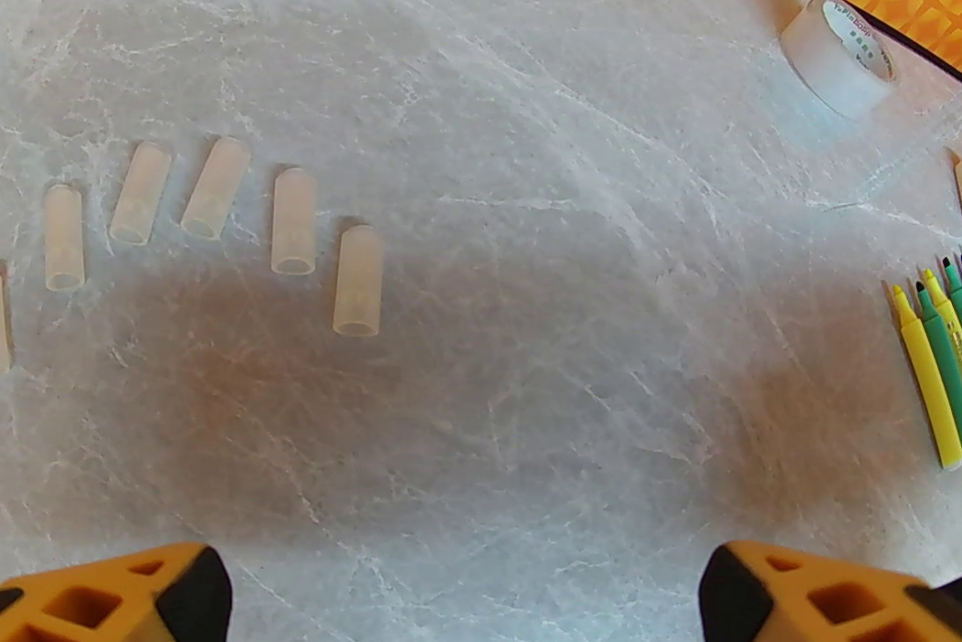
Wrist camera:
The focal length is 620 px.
If the two objects were slid sideways until they lined up along the camera's line of sight, which would block the other from view, the translucent whitish pen cap at column 211, row 199 or the tape roll?
the translucent whitish pen cap
Suppose I rotate this shot 90° counterclockwise to make it portrait. Will the translucent whitish pen cap at column 211, row 199 sit higher or lower in the frame than the tape roll?
lower
If a tracker's offset is estimated x minus true x (rightward positive), and it put the estimate on the translucent whitish pen cap at column 211, row 199 when the truth was the tape roll, is the offset positive or negative?
negative
If an editor dragged the two together until they overlapped, respecting occlusion by depth, which of the translucent whitish pen cap at column 211, row 199 or the tape roll would get covered?
the tape roll
